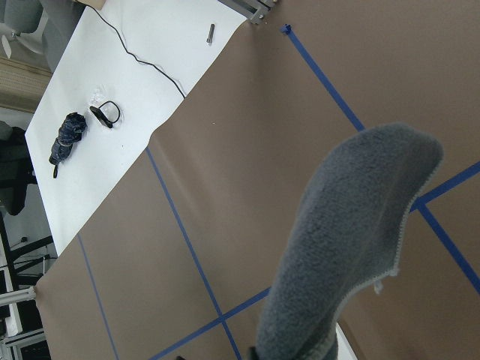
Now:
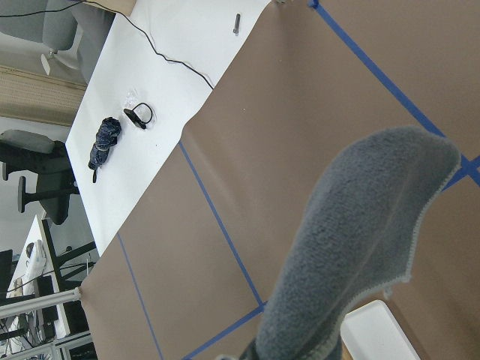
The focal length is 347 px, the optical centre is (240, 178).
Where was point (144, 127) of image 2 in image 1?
[110, 126]
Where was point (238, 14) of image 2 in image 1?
[213, 24]
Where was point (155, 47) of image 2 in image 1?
[126, 46]
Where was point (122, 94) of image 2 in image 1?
[89, 89]
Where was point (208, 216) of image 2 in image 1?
[173, 225]
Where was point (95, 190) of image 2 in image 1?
[55, 186]
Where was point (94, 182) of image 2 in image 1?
[54, 177]
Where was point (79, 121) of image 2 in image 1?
[42, 113]
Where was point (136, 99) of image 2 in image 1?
[104, 96]
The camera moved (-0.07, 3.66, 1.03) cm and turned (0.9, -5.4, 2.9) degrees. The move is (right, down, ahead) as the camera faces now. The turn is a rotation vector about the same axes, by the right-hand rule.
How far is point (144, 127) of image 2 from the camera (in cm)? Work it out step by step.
In image 1: (110, 126)
Lens distortion: small
With the camera's turn undone = (110, 126) rotated by (-0.9, 5.4, -2.9) degrees = (144, 139)
Shift in y = 139 - 127 = 12 px
Pixels from centre = 139 - 178 = -39 px
Depth = (focal length · move down - pixels from centre · move ahead) / shift = (347 · 3.66 - (-39) · 1.03) / 12 = (1270.02 - (-40.17)) / 12 = 1310.19 / 12 = 109.2 cm
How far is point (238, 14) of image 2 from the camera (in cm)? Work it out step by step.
In image 1: (213, 24)
Lens distortion: small
With the camera's turn undone = (213, 24) rotated by (-0.9, 5.4, -2.9) degrees = (238, 32)
Shift in y = 32 - 14 = 18 px
Pixels from centre = 32 - 178 = -146 px
Depth = (focal length · move down - pixels from centre · move ahead) / shift = (347 · 3.66 - (-146) · 1.03) / 18 = (1270.02 - (-150.38)) / 18 = 1420.4 / 18 = 78.9 cm
